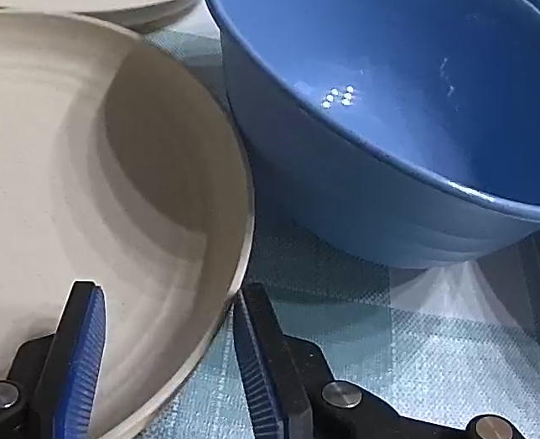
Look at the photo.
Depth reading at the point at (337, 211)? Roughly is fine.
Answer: 16 centimetres
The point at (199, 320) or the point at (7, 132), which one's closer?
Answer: The point at (199, 320)
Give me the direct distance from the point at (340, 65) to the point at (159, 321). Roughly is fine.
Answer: 16 centimetres
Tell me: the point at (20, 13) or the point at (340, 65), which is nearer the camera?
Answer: The point at (20, 13)
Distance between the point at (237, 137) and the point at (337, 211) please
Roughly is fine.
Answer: 5 centimetres
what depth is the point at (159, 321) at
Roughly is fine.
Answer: 16 centimetres
